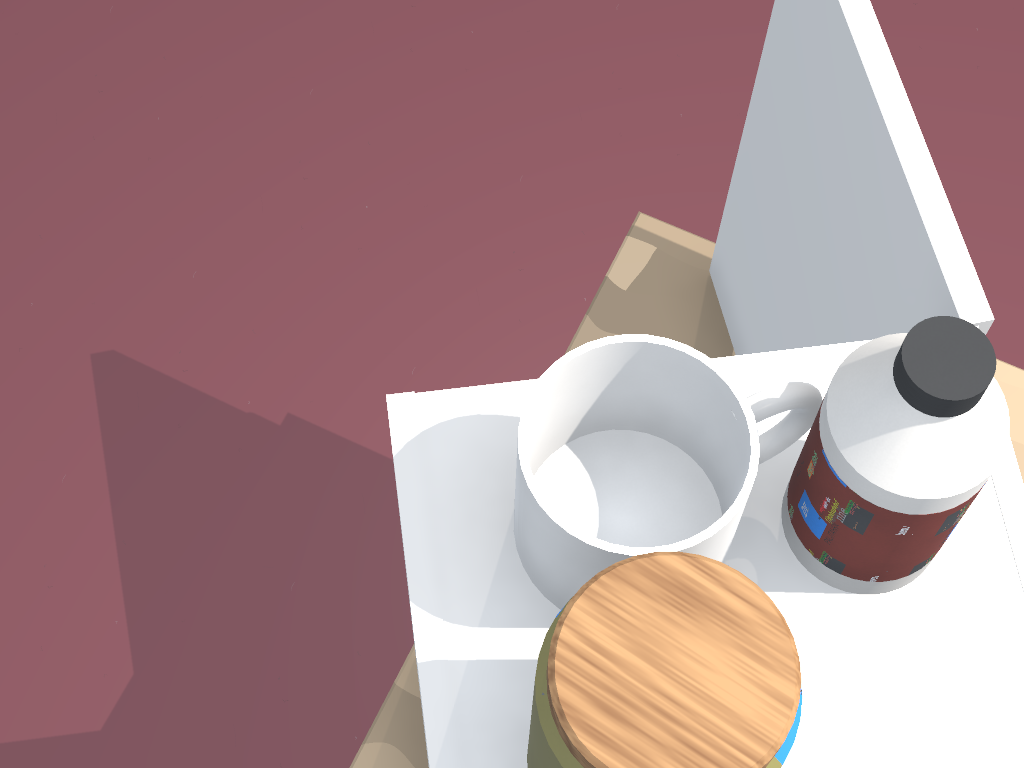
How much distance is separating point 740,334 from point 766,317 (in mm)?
69

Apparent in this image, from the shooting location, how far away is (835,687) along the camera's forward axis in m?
0.646

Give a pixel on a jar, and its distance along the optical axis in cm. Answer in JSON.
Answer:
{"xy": [666, 671], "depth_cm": 51.7}

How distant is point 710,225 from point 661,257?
812mm

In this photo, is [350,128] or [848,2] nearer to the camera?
[848,2]

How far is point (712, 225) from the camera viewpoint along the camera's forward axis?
1.936 metres

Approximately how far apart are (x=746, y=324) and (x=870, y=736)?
456 millimetres

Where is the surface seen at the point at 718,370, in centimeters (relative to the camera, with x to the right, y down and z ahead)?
(7.3, -0.5, 61.3)

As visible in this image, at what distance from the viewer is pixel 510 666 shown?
2.125ft

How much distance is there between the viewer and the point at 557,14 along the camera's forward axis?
6.754 feet

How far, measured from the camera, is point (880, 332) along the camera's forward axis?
81.8 centimetres

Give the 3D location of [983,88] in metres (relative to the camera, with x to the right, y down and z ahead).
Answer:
(0.551, -0.345, 2.023)

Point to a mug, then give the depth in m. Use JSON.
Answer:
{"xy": [639, 457], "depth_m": 0.681}

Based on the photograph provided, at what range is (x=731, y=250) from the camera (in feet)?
3.491

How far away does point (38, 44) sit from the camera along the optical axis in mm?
2027

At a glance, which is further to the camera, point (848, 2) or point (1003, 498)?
point (848, 2)

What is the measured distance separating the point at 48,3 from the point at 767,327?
4.327 ft

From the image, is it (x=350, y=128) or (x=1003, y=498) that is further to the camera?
(x=350, y=128)

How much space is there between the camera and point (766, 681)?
517 millimetres
